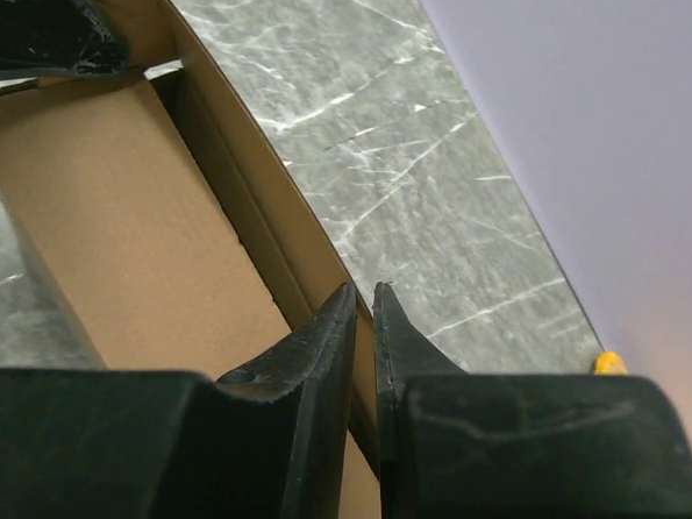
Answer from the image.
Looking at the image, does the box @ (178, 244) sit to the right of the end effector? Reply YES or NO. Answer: NO
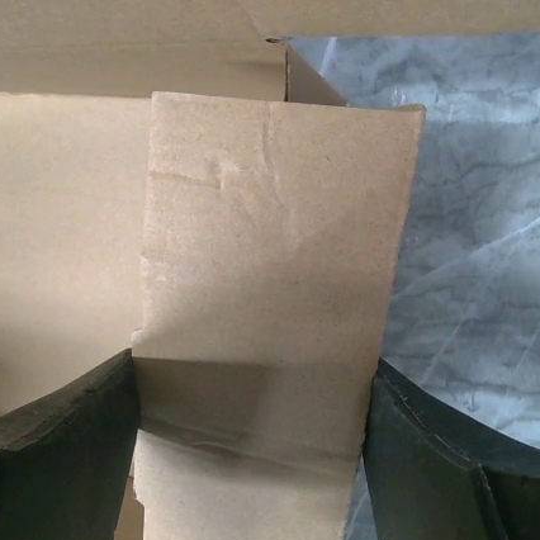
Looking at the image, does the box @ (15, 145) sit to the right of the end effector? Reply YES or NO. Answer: NO
